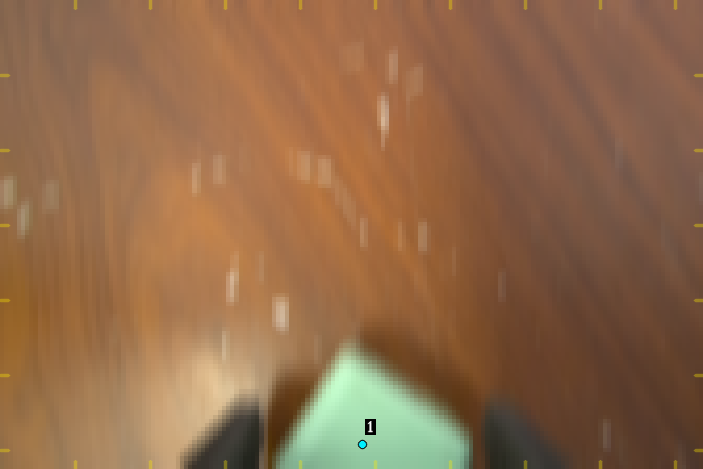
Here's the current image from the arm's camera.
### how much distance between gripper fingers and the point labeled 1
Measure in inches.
0.6 inches

